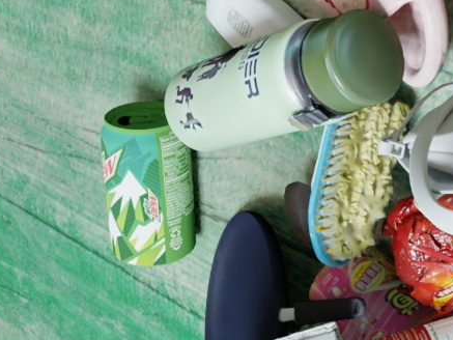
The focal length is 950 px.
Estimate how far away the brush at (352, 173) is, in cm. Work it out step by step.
Opposite edges: (368, 107), (336, 266)
Real span across the line of sight ≈ 12.4 cm
Span in the image = sqrt((368 - 336)^2 + (266 - 107)^2) = 162 px
Distance = focal length * real span / span in the image = 950 * 12.4 / 162 = 72.7 cm
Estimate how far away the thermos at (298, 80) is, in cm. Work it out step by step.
Opposite edges: (168, 123), (400, 41)
Real span across the line of sight ≈ 18.5 cm
Span in the image = sqrt((400 - 168)^2 + (123 - 41)^2) = 246 px
Distance = focal length * real span / span in the image = 950 * 18.5 / 246 = 71.4 cm
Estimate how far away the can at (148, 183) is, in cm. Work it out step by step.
Opposite edges: (140, 101), (157, 265)
Real span across the line of sight ≈ 15.9 cm
Span in the image = sqrt((157 - 140)^2 + (265 - 101)^2) = 165 px
Distance = focal length * real span / span in the image = 950 * 15.9 / 165 = 91.5 cm
